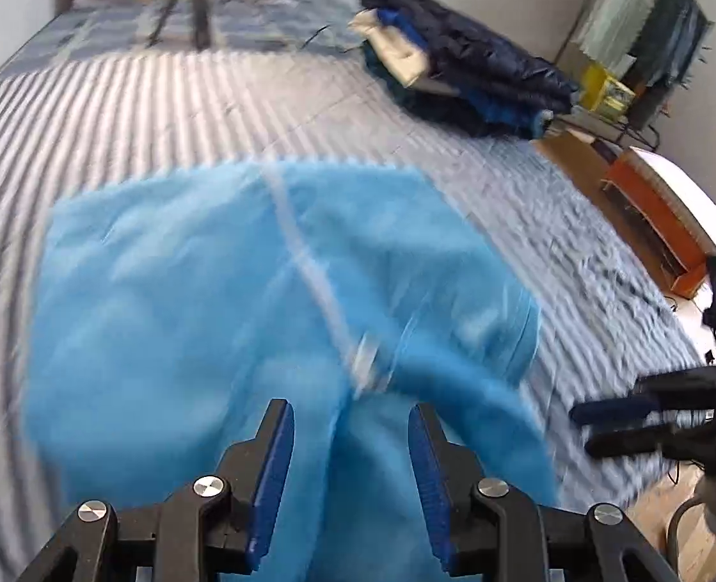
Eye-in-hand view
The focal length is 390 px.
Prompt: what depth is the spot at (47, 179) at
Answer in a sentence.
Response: The distance between the lens and the spot at (47, 179) is 11.0 inches.

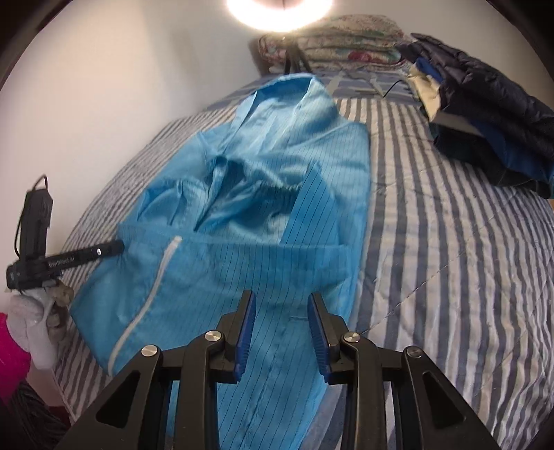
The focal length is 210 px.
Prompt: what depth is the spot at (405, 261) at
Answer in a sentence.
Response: The distance between the lens and the spot at (405, 261) is 6.1 inches.

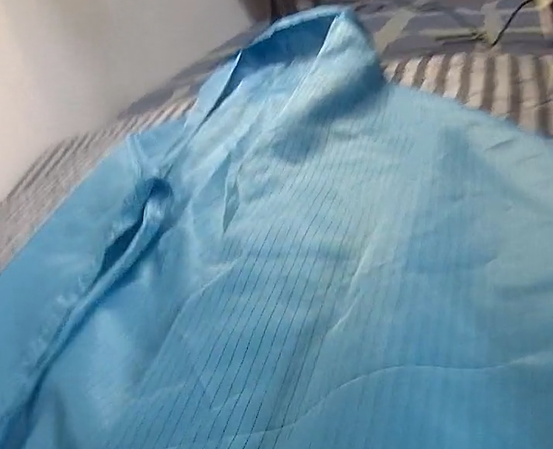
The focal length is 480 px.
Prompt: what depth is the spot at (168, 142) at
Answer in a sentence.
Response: The distance between the lens and the spot at (168, 142) is 17.6 inches.

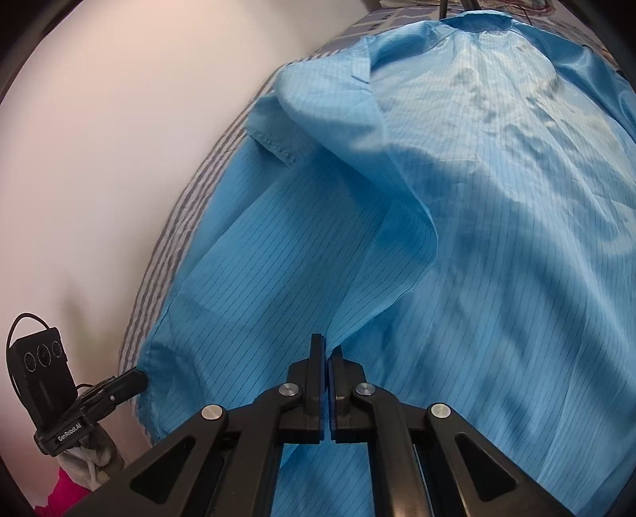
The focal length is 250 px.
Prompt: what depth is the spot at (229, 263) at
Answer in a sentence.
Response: The distance between the lens and the spot at (229, 263) is 7.2 inches.

